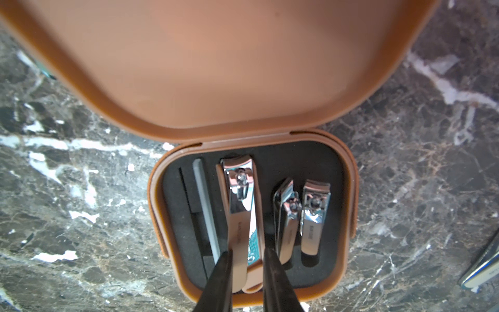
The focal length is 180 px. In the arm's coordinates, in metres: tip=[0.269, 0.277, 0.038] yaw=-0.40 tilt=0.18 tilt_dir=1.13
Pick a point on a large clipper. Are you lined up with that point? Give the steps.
Large clipper: at (242, 211)
Where the gripper would land: (248, 255)
Gap right in the image ≈ -0.003 m
Gap up in the image ≈ 0.026 m
Image right, in the arm's axes = (cos(yaw), sin(yaw)) = (cos(-0.40), sin(-0.40)) = (0.921, -0.389)
Image up, in the arm's axes = (-sin(yaw), cos(yaw)) = (0.389, 0.921)
Move = gap right · image right + gap up · image up = -0.003 · (0.921, -0.389) + 0.026 · (0.389, 0.921) = (0.007, 0.025) m
Goal = tip + move = (0.269, 0.277) + (0.007, 0.025) = (0.276, 0.302) m
Distance to move = √(0.007² + 0.025²) = 0.026 m
Lined up (within 0.02 m)? 0.026 ≥ 0.02, so no
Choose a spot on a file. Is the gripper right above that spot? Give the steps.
File: at (205, 211)
Where the gripper would land: (248, 255)
Gap right in the image ≈ -0.023 m
Gap up in the image ≈ 0.024 m
Image right, in the arm's axes = (cos(yaw), sin(yaw)) = (cos(-0.40), sin(-0.40)) = (0.921, -0.389)
Image up, in the arm's axes = (-sin(yaw), cos(yaw)) = (0.389, 0.921)
Move = gap right · image right + gap up · image up = -0.023 · (0.921, -0.389) + 0.024 · (0.389, 0.921) = (-0.012, 0.031) m
Goal = tip + move = (0.269, 0.277) + (-0.012, 0.031) = (0.257, 0.308) m
Distance to move = √((-0.012)² + 0.031²) = 0.033 m
Lined up (within 0.02 m)? 0.033 ≥ 0.02, so no
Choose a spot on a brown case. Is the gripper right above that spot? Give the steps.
Brown case: at (350, 211)
Where the gripper would land: (248, 255)
Gap right in the image ≈ 0.056 m
Gap up in the image ≈ 0.024 m
Image right, in the arm's axes = (cos(yaw), sin(yaw)) = (cos(-0.40), sin(-0.40)) = (0.921, -0.389)
Image up, in the arm's axes = (-sin(yaw), cos(yaw)) = (0.389, 0.921)
Move = gap right · image right + gap up · image up = 0.056 · (0.921, -0.389) + 0.024 · (0.389, 0.921) = (0.061, 0.000) m
Goal = tip + move = (0.269, 0.277) + (0.061, 0.000) = (0.330, 0.277) m
Distance to move = √(0.061² + 0.000²) = 0.061 m
Lined up (within 0.02 m)? 0.061 ≥ 0.02, so no
